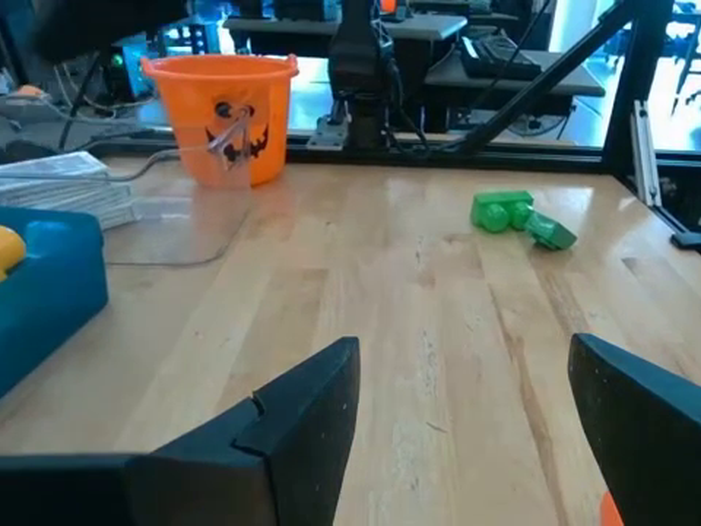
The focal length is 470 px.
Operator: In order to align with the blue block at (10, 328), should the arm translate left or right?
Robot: left
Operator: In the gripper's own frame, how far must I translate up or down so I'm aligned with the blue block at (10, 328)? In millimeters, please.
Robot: down by 71
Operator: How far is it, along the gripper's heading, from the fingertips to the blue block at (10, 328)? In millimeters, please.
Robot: 149
